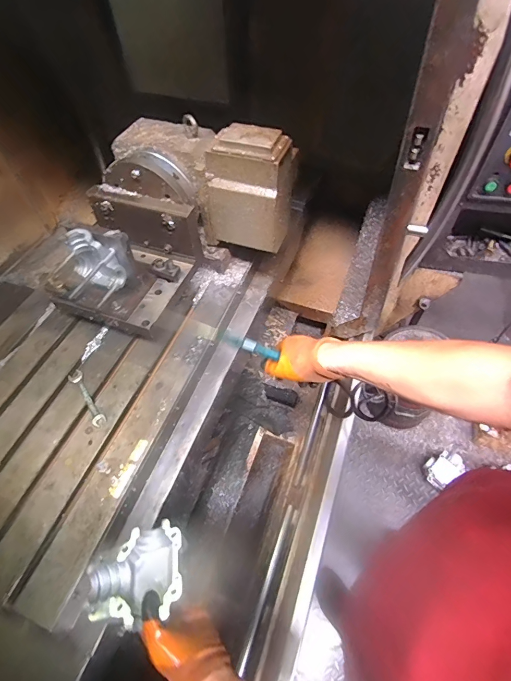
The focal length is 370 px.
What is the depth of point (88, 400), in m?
0.93
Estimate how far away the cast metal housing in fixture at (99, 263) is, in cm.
85.4
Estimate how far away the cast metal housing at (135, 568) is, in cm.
57.5
